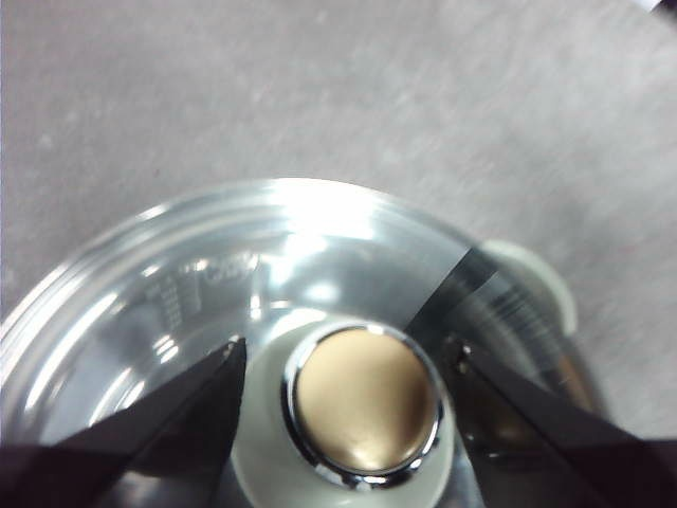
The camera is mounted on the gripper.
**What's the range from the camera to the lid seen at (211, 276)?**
approx. 22.3 centimetres

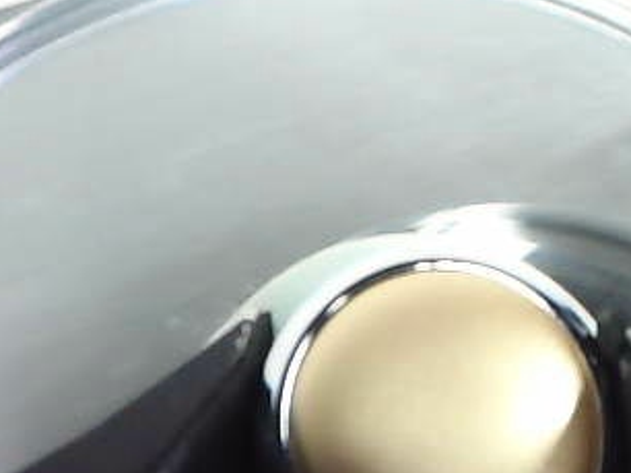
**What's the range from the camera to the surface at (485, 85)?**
approx. 56.7 centimetres

